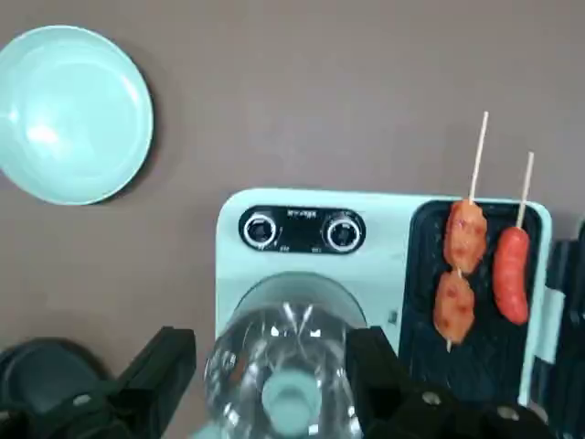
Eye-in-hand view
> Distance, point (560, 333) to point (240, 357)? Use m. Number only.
0.322
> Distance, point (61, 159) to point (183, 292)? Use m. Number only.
0.215
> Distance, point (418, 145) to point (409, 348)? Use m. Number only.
0.230
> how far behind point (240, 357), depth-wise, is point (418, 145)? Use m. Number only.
0.119
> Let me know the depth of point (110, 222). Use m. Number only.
0.435
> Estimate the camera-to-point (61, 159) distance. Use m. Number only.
0.420
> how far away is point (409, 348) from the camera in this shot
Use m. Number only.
0.389
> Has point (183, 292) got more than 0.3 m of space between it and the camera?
yes
